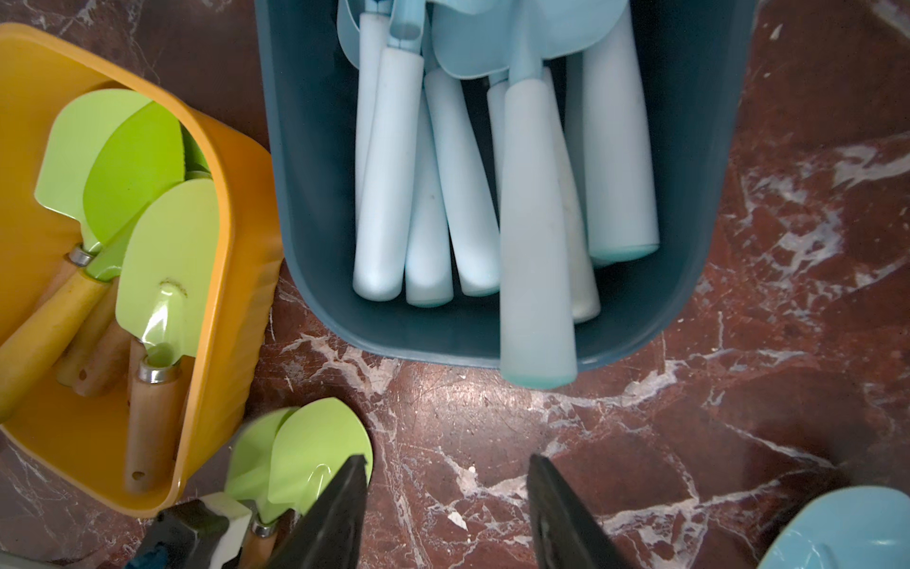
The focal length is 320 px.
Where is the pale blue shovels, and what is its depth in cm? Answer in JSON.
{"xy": [462, 197], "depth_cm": 15.5}
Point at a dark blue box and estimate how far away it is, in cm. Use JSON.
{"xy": [304, 197], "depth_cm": 15.1}
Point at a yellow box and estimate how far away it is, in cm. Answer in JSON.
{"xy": [251, 275], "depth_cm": 17.9}
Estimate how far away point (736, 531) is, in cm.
19.6
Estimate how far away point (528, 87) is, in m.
0.119
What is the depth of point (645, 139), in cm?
12.4
